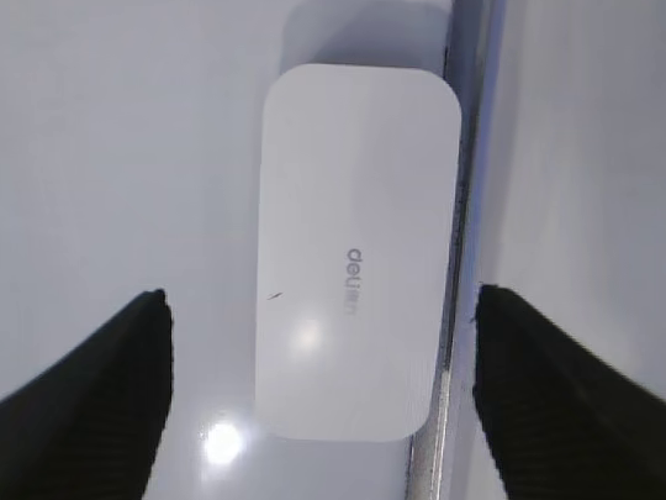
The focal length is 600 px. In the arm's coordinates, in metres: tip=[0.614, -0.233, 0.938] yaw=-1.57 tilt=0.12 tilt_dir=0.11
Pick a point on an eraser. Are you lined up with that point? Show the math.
Eraser: at (357, 251)
Spot straight below the gripper: (321, 213)
Gap right in the image ≈ 0.011 m
Gap up in the image ≈ -0.012 m
Image right, in the arm's axes = (cos(yaw), sin(yaw)) = (cos(-1.57), sin(-1.57)) = (0.001, -1.000)
Image up, in the arm's axes = (-sin(yaw), cos(yaw)) = (1.000, 0.001)
Move = gap right · image right + gap up · image up = 0.011 · (0.001, -1.000) + (-0.012) · (1.000, 0.001) = (-0.012, -0.011) m
New position = tip + move = (0.614, -0.233) + (-0.012, -0.011) = (0.602, -0.244) m
Length of the move = √((-0.012)² + (-0.011)²) = 0.016 m
Lined up (within 0.02 m)? 0.016 < 0.02, so yes
